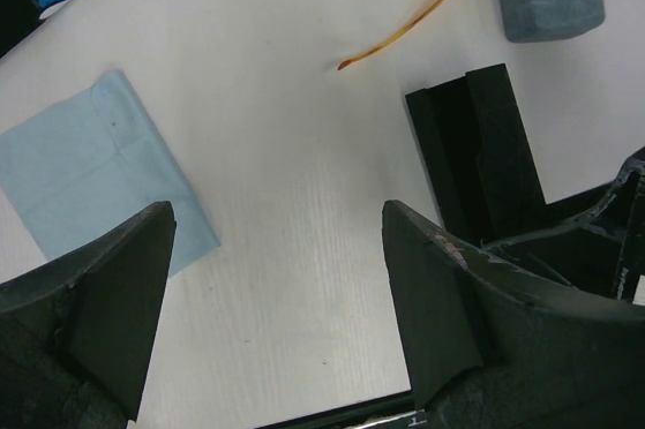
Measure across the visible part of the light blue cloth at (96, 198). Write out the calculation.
True span ≈ 10.2 cm
Edges: (34, 236), (171, 155)
Span in the image = √((171 - 34)² + (236 - 155)²) = 159 px
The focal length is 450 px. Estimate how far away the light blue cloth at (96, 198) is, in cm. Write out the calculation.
Depth = focal length × true span / span in the image = 450 × 10.2 / 159 = 28.9 cm
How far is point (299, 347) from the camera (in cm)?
31.5
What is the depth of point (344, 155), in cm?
33.1
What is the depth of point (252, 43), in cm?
32.5
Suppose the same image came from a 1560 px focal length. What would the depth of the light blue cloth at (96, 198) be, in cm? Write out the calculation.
Depth = focal length × true span / span in the image = 1560 × 10.2 / 159 = 100.1 cm
